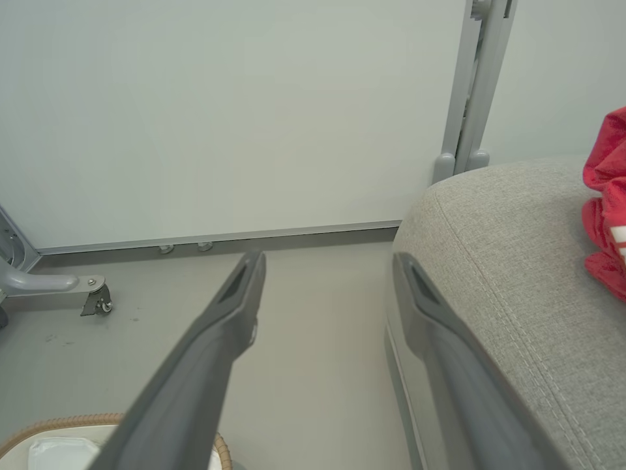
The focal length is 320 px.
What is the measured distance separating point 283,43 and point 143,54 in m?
0.227

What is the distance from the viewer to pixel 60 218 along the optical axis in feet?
2.309

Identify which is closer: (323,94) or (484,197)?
(484,197)

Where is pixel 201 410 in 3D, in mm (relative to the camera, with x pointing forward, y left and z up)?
(64, 22, -35)

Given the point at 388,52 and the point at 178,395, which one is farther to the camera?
the point at 388,52

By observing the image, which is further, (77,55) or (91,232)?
(91,232)

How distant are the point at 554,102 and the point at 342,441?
690 mm

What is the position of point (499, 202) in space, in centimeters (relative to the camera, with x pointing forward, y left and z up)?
(31.3, -18.5, 3.3)

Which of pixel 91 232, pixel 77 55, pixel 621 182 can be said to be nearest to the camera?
pixel 621 182

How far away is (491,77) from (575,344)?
1.683 feet

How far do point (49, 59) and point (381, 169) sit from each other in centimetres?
61.1

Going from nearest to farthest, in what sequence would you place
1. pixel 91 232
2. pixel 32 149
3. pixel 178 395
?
pixel 178 395
pixel 32 149
pixel 91 232

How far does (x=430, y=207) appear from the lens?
36.6cm

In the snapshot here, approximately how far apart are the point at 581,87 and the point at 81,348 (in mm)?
1070

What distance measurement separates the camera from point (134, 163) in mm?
630

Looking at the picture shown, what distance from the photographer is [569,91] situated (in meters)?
0.559

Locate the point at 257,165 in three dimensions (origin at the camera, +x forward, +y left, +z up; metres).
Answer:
(0.642, 0.110, 0.139)

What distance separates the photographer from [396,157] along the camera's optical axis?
64.0cm

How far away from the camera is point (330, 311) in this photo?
2.138 ft

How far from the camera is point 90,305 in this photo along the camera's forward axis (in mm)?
647

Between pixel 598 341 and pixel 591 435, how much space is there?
56 millimetres

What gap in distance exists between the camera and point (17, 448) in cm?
35.7

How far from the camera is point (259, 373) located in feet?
1.836
